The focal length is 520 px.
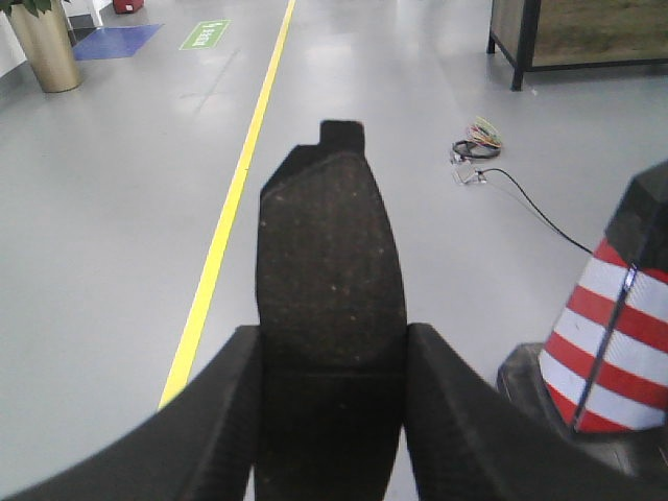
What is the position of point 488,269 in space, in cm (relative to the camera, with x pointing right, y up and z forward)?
(49.1, -11.2, 162.7)

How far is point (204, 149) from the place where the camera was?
244.4cm

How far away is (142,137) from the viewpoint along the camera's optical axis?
2.622 metres

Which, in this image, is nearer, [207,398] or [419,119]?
[207,398]

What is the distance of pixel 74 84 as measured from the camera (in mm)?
3303

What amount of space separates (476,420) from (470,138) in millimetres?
2364

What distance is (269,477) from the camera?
0.420 ft

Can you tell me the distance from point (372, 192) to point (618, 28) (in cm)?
297.3

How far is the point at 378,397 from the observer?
119 millimetres

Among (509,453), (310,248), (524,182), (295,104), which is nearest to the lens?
(509,453)

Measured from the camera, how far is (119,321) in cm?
155.5

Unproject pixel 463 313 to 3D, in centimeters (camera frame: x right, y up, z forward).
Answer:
(37.6, -22.9, 148.5)

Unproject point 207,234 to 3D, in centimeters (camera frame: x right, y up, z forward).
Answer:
(-46.0, 0.0, 188.2)

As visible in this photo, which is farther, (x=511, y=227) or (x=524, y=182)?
(x=524, y=182)

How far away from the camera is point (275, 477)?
0.128 m

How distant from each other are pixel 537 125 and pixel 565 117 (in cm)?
16.3

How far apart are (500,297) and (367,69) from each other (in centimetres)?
205.4

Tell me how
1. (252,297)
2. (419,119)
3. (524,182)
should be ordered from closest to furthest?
(252,297) → (524,182) → (419,119)

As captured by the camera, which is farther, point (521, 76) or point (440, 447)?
point (521, 76)

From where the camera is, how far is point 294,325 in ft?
0.390

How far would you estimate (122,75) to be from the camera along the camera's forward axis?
3.419 m

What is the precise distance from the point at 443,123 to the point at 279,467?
2496mm

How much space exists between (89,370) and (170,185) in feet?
3.196
